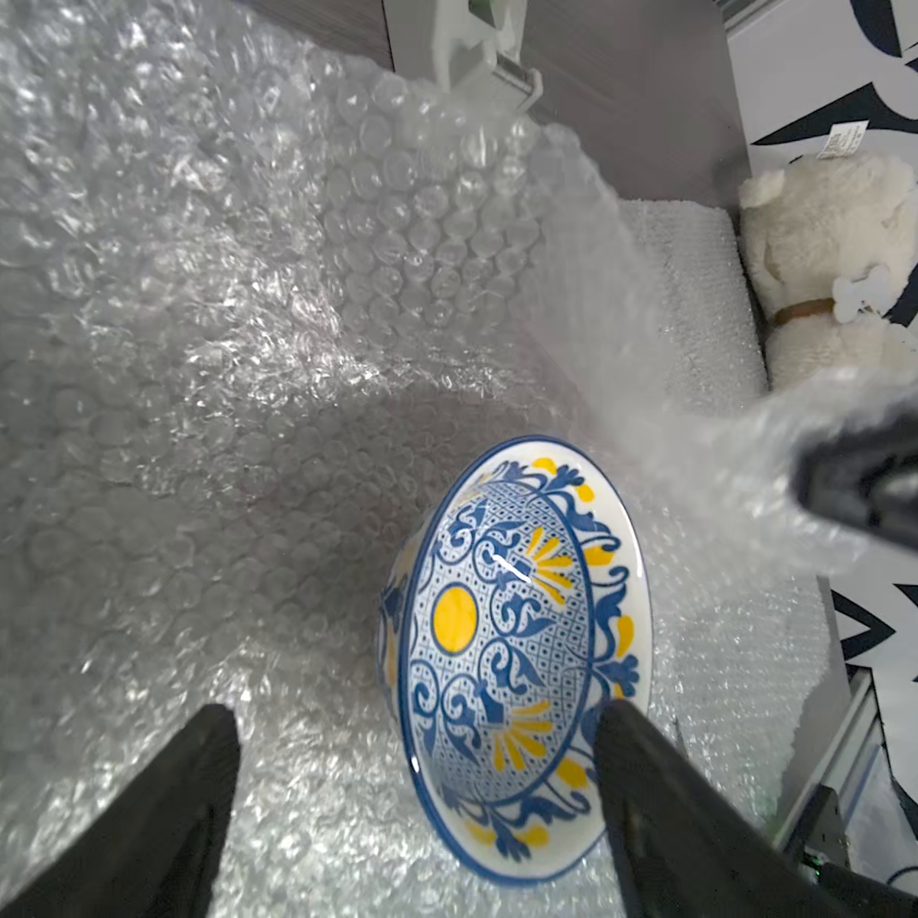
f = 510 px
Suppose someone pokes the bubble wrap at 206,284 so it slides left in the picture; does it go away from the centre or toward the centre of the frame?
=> away from the centre
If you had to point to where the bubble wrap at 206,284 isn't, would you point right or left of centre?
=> right
